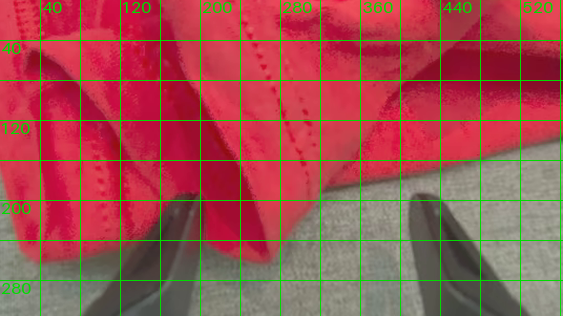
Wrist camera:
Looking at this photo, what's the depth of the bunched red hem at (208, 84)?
That's 0.099 m.
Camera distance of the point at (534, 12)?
The camera is 0.123 m from the point at (534, 12).
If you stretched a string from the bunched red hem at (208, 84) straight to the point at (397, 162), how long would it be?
The distance is about 0.054 m.
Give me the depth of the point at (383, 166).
0.127 m, roughly.
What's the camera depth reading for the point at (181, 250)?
Its depth is about 0.088 m.
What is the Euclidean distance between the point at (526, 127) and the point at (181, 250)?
Approximately 0.099 m.
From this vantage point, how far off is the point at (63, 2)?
Around 0.132 m.
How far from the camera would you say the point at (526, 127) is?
It's 0.136 m away.
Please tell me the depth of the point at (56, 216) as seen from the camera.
Approximately 0.109 m.
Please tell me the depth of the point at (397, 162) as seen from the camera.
Around 0.128 m.
